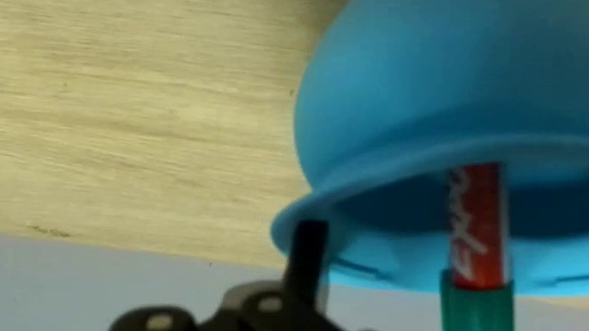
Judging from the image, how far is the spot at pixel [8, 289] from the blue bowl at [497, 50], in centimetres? 81.6 centimetres
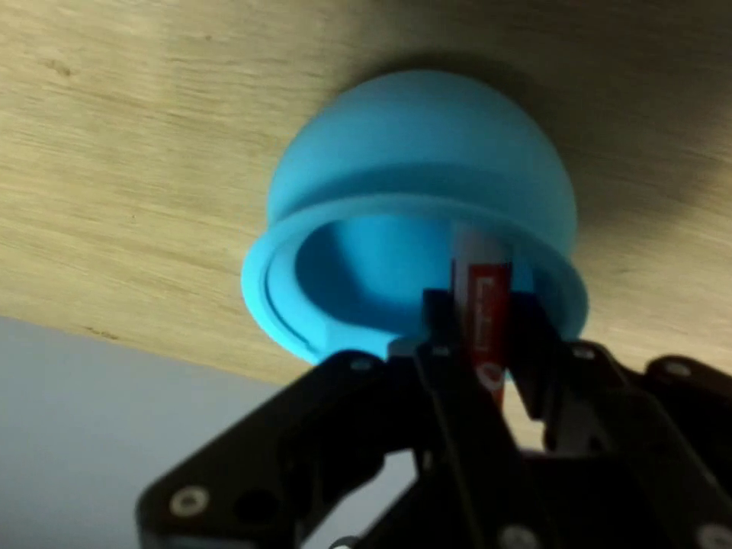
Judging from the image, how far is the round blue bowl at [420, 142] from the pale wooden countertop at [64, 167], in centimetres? 20.7 centimetres
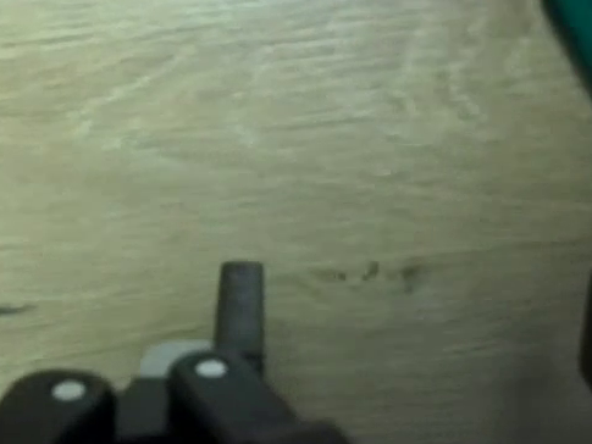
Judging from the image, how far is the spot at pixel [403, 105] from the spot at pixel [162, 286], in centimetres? 7.9 centimetres
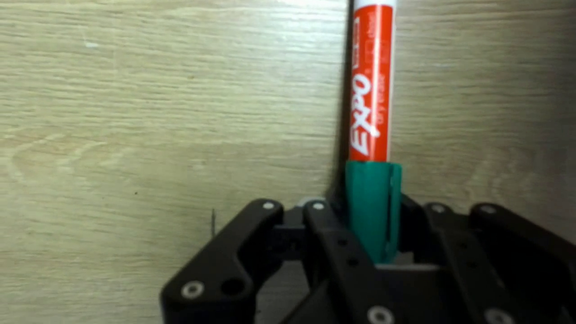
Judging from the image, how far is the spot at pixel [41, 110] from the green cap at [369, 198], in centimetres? 16.5 centimetres
